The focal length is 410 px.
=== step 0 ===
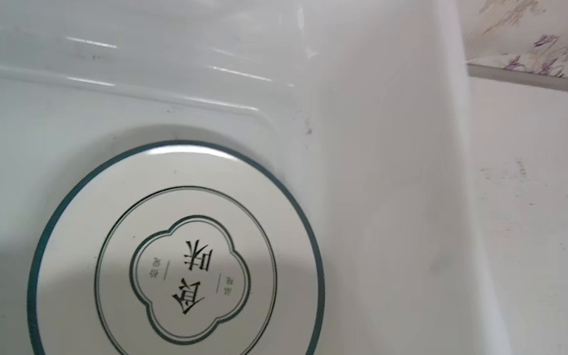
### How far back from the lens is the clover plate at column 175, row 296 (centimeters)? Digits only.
27.2

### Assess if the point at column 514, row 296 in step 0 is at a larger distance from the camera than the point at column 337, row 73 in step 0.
yep

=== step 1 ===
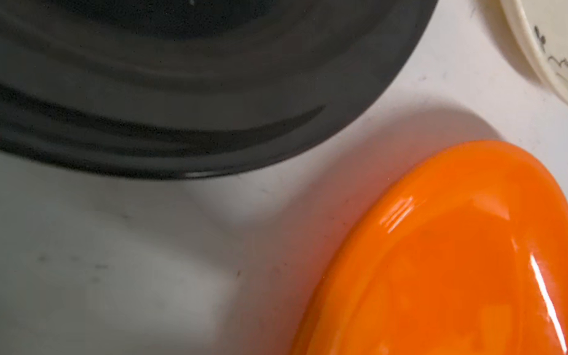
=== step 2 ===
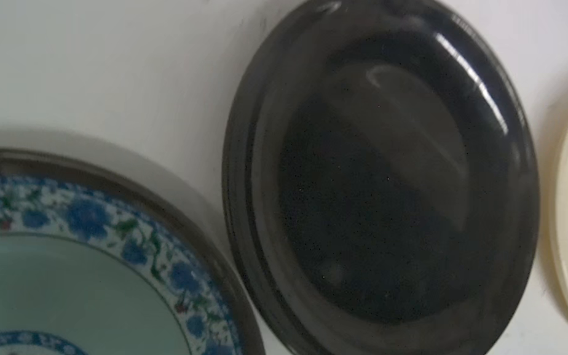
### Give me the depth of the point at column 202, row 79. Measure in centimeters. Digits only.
14.8

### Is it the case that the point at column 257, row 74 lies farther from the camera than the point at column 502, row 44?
nope

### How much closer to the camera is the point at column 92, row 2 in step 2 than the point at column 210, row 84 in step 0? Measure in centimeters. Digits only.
18.6

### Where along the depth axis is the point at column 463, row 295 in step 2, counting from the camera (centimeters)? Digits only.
17.6

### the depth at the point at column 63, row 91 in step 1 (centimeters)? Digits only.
6.3

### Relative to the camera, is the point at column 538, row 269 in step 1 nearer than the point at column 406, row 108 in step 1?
nope

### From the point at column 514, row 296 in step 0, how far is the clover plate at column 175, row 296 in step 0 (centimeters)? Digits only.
30.2

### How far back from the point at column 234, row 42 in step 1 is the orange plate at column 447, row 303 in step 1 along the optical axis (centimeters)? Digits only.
5.0

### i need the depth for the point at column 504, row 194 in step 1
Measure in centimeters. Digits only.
13.4

